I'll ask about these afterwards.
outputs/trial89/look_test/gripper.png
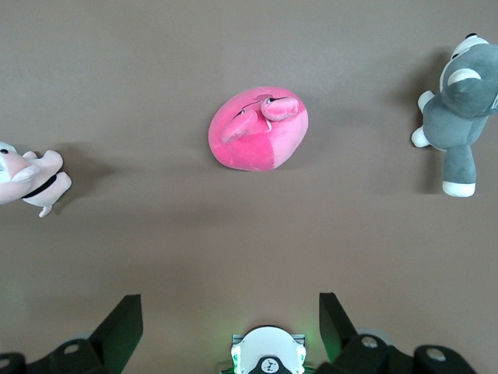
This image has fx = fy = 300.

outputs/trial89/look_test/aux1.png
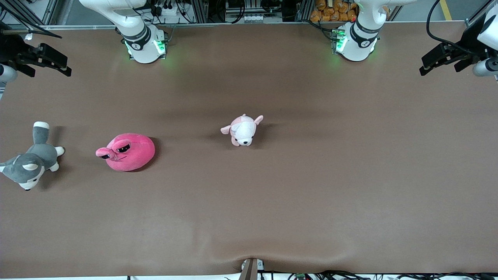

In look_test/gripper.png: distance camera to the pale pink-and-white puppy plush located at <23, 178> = 0.526 meters
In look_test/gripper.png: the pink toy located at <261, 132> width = 0.183 meters
